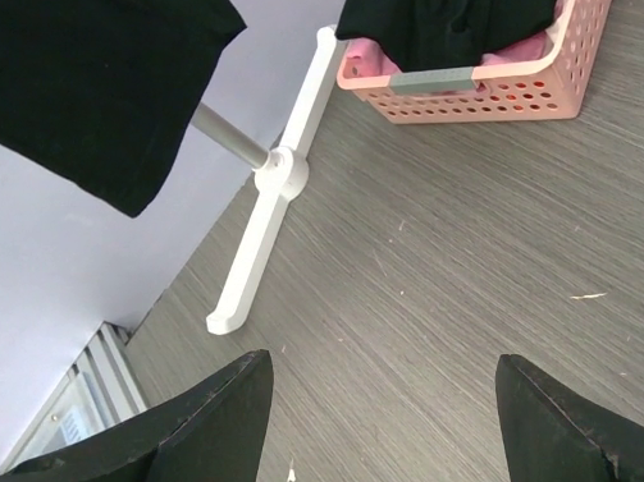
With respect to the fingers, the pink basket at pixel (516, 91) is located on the right.
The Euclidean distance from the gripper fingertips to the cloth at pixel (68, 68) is 28.9 centimetres.
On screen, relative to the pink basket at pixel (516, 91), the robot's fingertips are lower.
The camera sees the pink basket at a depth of 43.3 centimetres.
